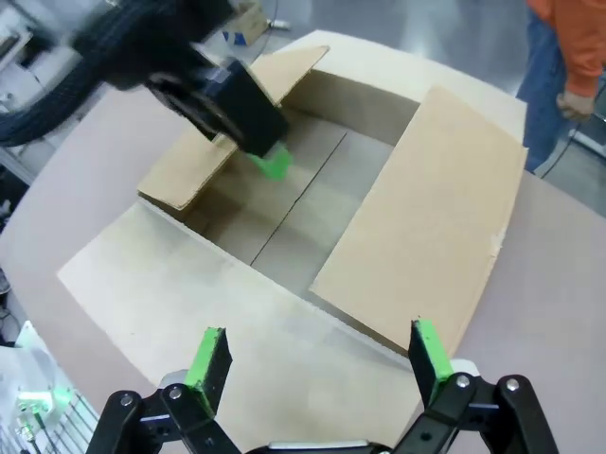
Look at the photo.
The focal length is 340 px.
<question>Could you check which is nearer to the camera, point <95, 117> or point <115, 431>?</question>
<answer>That's point <115, 431>.</answer>
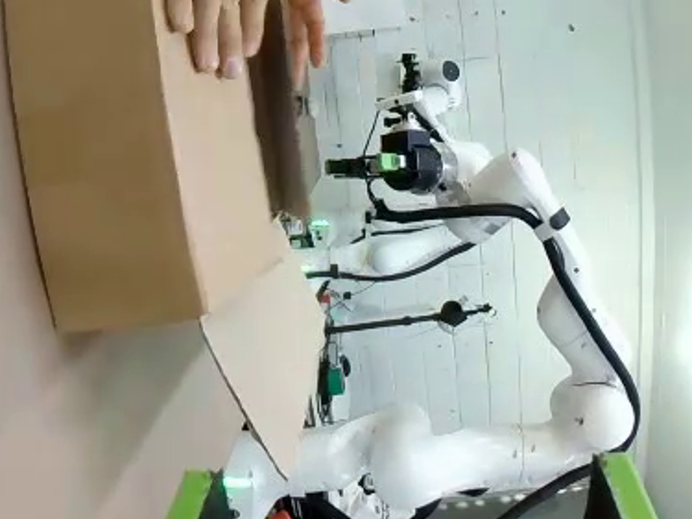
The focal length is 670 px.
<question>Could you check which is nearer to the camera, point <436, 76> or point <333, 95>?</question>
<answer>That's point <436, 76>.</answer>
